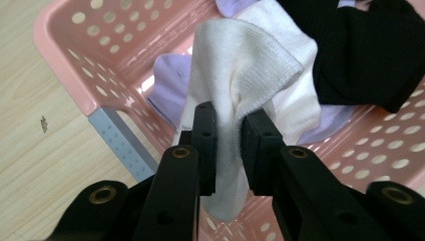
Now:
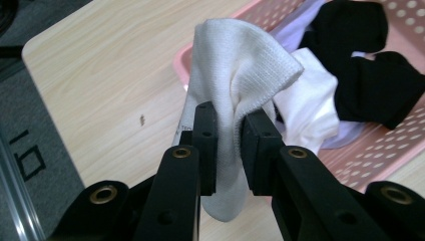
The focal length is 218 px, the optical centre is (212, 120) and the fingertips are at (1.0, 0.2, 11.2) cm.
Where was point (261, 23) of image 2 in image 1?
out of view
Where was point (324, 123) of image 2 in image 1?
[299, 112]
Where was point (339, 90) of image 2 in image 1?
[319, 60]
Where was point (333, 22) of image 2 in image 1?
out of view
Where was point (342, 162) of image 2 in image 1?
[327, 158]
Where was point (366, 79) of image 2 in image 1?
[358, 42]
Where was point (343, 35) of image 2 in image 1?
out of view
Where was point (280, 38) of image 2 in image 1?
out of view
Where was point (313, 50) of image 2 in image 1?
[280, 1]
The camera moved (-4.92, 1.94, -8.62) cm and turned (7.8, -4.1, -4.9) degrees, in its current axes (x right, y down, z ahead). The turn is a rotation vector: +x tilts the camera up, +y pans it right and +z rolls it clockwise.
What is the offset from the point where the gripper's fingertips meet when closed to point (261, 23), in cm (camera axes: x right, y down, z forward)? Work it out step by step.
Match in image 1: out of view, so can't triangulate
Depth ≈ 27.3 cm
Right of the camera = (x - centre x) * depth / focal length = (261 - 212) * 27.3 / 218 = 6.1 cm
Down from the camera = (y - centre y) * depth / focal length = (23 - 120) * 27.3 / 218 = -12.1 cm
From the fingertips = (right, down, depth) - fingertips = (6.1, -12.1, 27.3) - (1.0, 0.2, 11.2) = (5.1, -12.3, 16.1) cm
Between the fingers? no
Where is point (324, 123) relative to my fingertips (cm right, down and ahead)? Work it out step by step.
Match in image 1: (299, 112)
Lens distortion: small
With the camera's turn undone = (299, 112) rotated by (-7.8, 4.1, 4.9) degrees = (317, 150)
Disparity in y = 150 - 123 = 27 px
Pixels from centre = 150 - 120 = 30 px
Depth = (focal length * move down - pixels from centre * move ahead) / disparity = (218 * 1.94 - 30 * (-8.62)) / 27 = (422.92 - (-258.6)) / 27 = 681.52 / 27 = 25.2 cm
Right of the camera = (x - centre x) * depth / focal length = (324 - 212) * 25.2 / 218 = 12.9 cm
Down from the camera = (y - centre y) * depth / focal length = (123 - 120) * 25.2 / 218 = 0.3 cm
From the fingertips = (right, down, depth) - fingertips = (12.9, 0.3, 25.2) - (1.0, 0.2, 11.2) = (11.9, 0.1, 14.0) cm
Between the fingers? no
